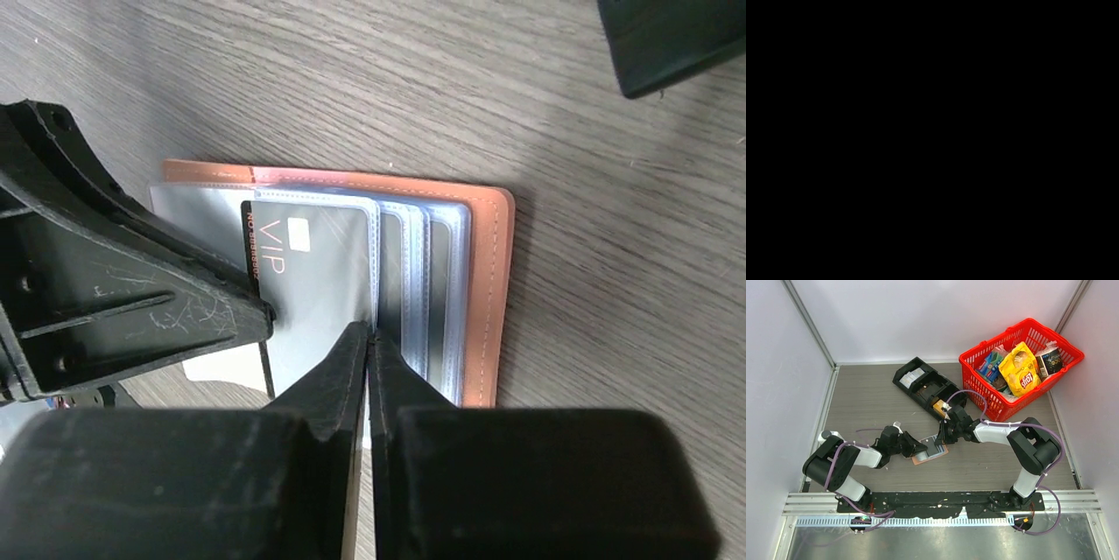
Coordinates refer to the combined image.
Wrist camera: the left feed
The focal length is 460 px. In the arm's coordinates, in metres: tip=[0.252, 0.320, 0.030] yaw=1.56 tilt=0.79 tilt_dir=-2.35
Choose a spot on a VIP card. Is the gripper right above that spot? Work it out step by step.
VIP card: pixel (309, 286)
Spot straight below the gripper: (394, 318)
Gap right in the picture ≈ -0.024 m
Gap up in the picture ≈ 0.012 m
Picture right, in the arm's axes = (cos(yaw), sin(yaw)) = (cos(1.56), sin(1.56)) = (0.011, 1.000)
Picture up, in the arm's axes = (-sin(yaw), cos(yaw)) = (-1.000, 0.011)
Move = gap right · picture right + gap up · picture up = -0.024 · (0.011, 1.000) + 0.012 · (-1.000, 0.011) = (-0.012, -0.024) m
Target = tip + move = (0.252, 0.320) + (-0.012, -0.024) = (0.240, 0.296) m
Distance to move = √((-0.012)² + (-0.024)²) = 0.027 m
Lined up (within 0.02 m)? 0.027 ≥ 0.02, so no
